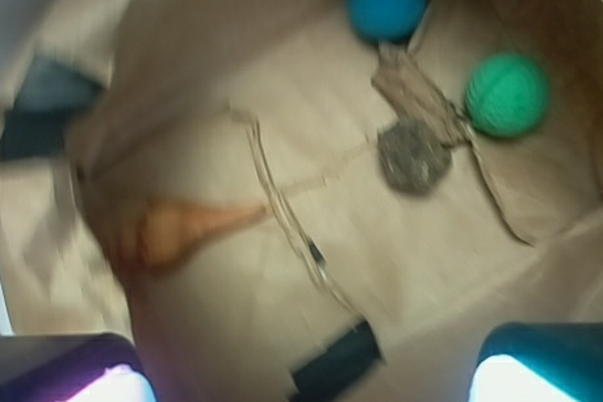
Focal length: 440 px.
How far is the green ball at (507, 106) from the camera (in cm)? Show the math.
Real size ≈ 3.9 cm
Endpoints: (507, 54), (507, 137)
Size in the image = 137 − 54 = 83 px
Distance from the camera = focal length × real size / size in the image = 440 × 3.9 / 83 = 20.7 cm
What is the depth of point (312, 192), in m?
0.233
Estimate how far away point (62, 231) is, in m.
0.131
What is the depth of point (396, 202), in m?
0.231
